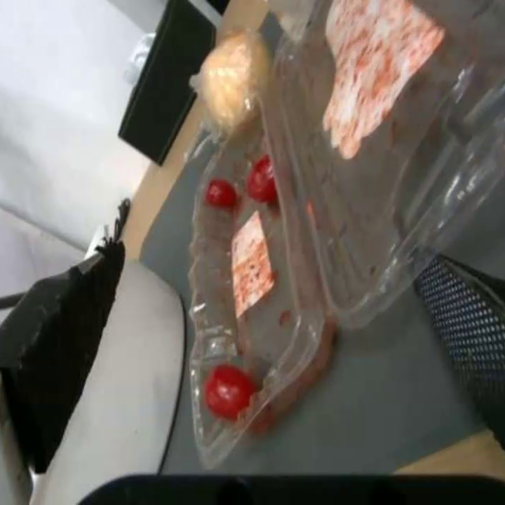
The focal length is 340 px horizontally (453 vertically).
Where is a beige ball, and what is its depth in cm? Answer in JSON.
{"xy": [235, 71], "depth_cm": 32.3}
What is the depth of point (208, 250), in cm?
26.1
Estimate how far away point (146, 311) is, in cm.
28.4
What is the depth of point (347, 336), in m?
0.163
